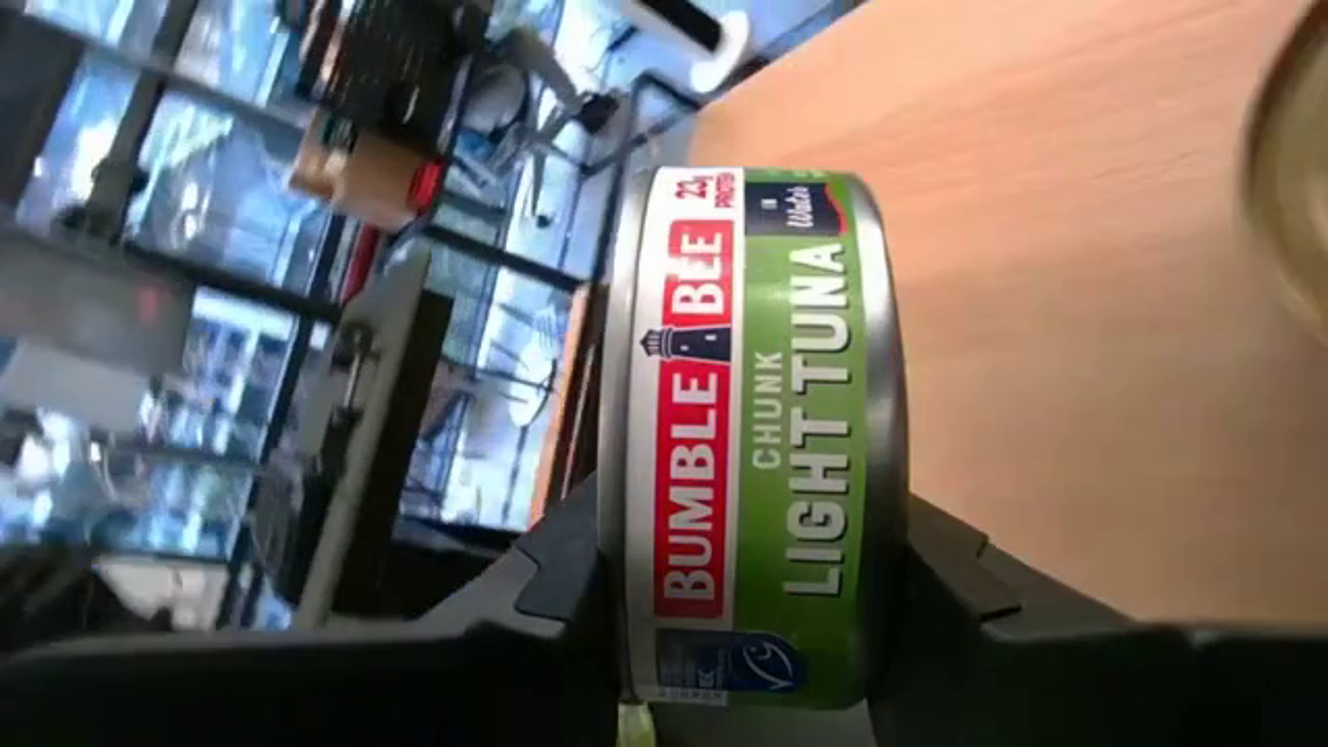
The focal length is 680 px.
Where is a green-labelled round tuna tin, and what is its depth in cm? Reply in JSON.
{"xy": [754, 411], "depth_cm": 7.4}
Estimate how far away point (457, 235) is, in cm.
235.6
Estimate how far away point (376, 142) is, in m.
1.913
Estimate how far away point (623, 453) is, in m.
0.076
